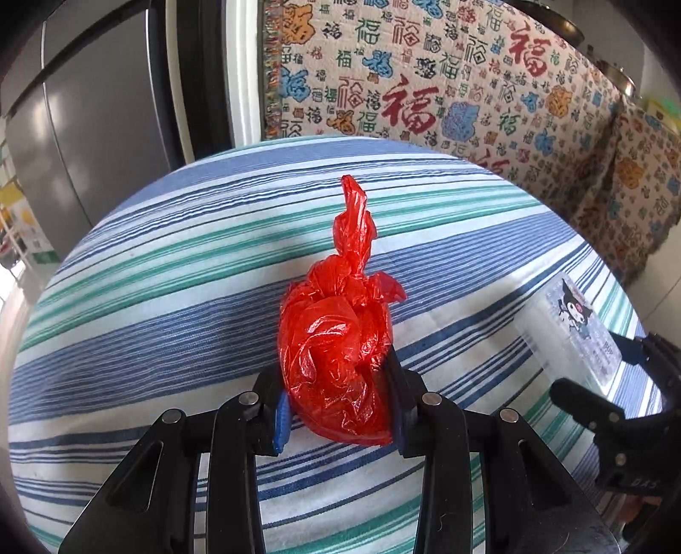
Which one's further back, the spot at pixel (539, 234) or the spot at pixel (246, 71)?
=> The spot at pixel (246, 71).
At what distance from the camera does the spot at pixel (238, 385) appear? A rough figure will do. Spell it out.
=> Eleven centimetres.
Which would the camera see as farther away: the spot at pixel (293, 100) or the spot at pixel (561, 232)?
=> The spot at pixel (293, 100).
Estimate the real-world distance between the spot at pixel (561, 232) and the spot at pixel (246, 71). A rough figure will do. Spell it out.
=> Fifty-five centimetres.
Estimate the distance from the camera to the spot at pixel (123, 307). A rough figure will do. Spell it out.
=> Thirteen centimetres.
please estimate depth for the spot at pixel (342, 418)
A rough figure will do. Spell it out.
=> Eight centimetres.
